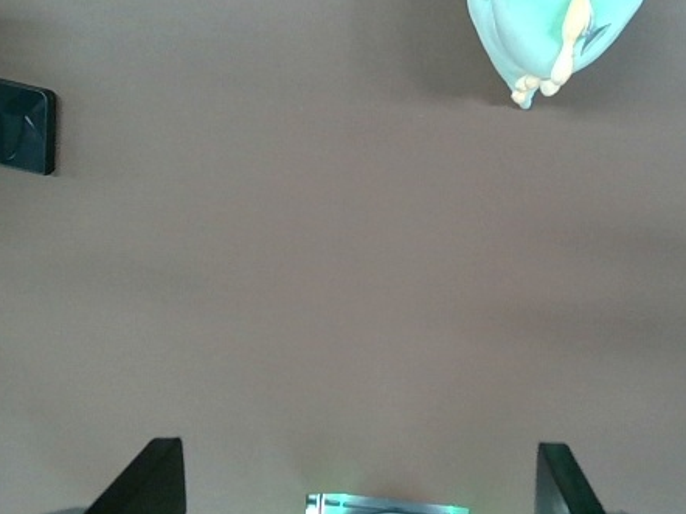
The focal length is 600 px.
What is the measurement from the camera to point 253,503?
0.75m

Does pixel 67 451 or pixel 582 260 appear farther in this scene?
pixel 67 451

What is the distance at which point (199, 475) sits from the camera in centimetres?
74.4

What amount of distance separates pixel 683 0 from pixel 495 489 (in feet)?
1.82

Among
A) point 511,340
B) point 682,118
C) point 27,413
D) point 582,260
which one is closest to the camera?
point 682,118

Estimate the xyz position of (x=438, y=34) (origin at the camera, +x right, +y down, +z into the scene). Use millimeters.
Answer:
(88, -206, 543)

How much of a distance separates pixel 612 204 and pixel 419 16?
26.0 centimetres

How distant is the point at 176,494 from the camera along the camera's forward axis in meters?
0.15

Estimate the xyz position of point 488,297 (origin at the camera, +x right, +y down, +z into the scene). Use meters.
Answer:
(0.152, 0.042, 0.619)

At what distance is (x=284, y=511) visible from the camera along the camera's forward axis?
0.75 metres

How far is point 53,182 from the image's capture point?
0.65 metres

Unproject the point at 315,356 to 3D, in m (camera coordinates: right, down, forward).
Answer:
(-0.028, 0.109, 0.670)

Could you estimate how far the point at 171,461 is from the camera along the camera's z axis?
0.15 meters

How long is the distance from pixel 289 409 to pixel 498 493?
0.866 feet

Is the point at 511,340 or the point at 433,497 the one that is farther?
the point at 433,497

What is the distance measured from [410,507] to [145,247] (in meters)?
0.43

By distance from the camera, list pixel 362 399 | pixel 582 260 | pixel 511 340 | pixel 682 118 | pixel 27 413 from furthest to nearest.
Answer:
pixel 27 413, pixel 362 399, pixel 511 340, pixel 582 260, pixel 682 118

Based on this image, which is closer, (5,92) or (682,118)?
(682,118)

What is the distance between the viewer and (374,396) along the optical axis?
67.6 cm

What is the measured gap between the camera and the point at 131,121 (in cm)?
61.4

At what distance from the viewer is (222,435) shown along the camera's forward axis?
0.72 meters

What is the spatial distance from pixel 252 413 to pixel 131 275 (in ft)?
0.67

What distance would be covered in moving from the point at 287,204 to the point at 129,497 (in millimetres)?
501
